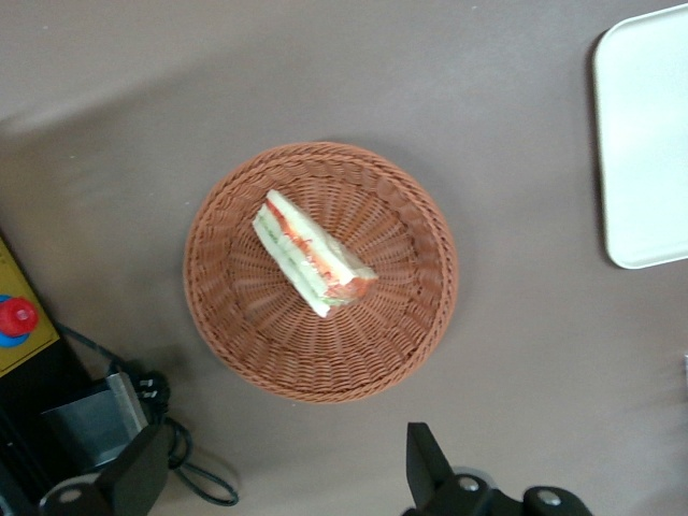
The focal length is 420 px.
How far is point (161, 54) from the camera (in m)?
0.434
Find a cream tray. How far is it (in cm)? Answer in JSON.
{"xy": [650, 141], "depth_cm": 44.8}
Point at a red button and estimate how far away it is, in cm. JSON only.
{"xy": [16, 318], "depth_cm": 44.6}
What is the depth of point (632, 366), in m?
0.527
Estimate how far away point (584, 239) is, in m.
0.482
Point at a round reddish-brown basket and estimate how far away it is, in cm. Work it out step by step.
Pixel: (227, 324)
Endpoints: (184, 272), (457, 272)
Span in the image = 457 − 184 = 273 px
Physical span ≈ 29.0 cm
Distance from the camera = focal length × physical span ÷ span in the image = 420 × 29.0 ÷ 273 = 44.6 cm
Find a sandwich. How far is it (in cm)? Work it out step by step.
Pixel: (313, 259)
Endpoints: (287, 277), (326, 231)
Span in the image = √((326 − 287)² + (277 − 231)²) = 60 px
Physical span ≈ 5.7 cm
Distance from the camera = focal length × physical span ÷ span in the image = 420 × 5.7 ÷ 60 = 39.9 cm
